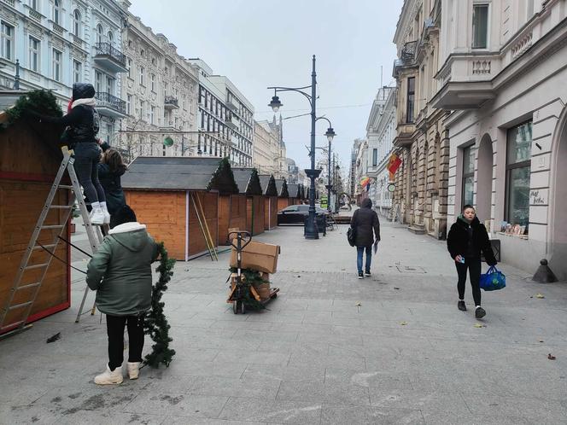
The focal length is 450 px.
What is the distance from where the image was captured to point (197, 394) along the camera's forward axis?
13.1ft

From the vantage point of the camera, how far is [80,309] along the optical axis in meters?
5.95

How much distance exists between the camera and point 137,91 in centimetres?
4488

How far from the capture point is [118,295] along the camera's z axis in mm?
4051

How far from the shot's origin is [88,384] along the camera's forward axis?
4180mm

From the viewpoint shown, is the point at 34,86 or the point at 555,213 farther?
the point at 34,86

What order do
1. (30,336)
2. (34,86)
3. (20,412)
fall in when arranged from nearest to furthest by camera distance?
(20,412), (30,336), (34,86)

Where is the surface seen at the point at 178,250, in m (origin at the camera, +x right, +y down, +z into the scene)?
(-2.89, 1.04, 12.38)

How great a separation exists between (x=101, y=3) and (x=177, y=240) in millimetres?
33082

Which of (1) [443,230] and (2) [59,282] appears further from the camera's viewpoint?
(1) [443,230]

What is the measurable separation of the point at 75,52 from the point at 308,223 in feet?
83.3

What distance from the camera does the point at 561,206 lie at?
9.63 meters

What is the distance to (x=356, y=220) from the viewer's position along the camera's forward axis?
1035 cm

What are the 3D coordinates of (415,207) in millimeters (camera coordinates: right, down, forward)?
(7825, -279, 26781)

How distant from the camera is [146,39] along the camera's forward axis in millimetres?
46156

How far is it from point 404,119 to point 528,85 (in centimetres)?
1939

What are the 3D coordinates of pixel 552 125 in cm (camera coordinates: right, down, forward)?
(583, -187, 977)

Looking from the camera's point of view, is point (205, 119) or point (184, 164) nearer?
point (184, 164)

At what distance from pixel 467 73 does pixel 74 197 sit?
11614 mm

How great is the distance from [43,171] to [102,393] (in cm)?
340

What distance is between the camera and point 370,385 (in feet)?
13.9

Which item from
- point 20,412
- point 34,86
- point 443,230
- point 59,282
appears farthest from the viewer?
point 34,86

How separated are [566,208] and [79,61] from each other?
116 feet
